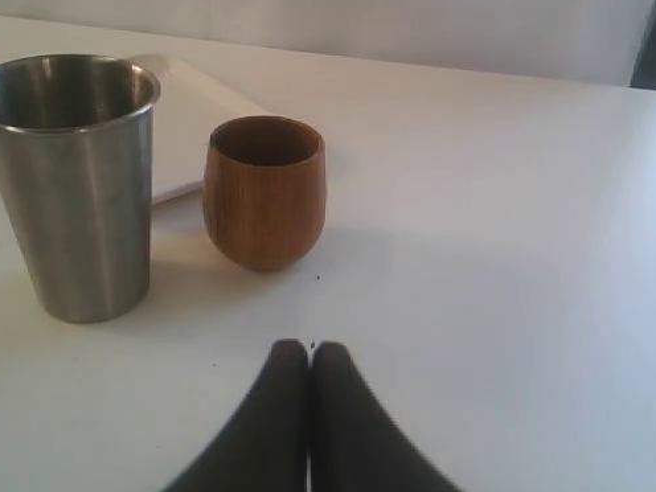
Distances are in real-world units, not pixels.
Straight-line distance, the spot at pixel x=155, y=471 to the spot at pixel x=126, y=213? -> around 4.7 inches
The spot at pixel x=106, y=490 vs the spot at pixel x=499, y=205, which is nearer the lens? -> the spot at pixel x=106, y=490
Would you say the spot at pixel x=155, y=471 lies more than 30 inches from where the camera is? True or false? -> false
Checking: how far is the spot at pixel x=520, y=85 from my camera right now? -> around 27.2 inches
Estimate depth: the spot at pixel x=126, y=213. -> around 12.4 inches
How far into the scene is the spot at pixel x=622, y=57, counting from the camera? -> around 27.2 inches
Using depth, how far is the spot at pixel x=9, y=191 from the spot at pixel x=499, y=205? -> around 13.2 inches
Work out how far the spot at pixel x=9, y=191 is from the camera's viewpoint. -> around 11.3 inches
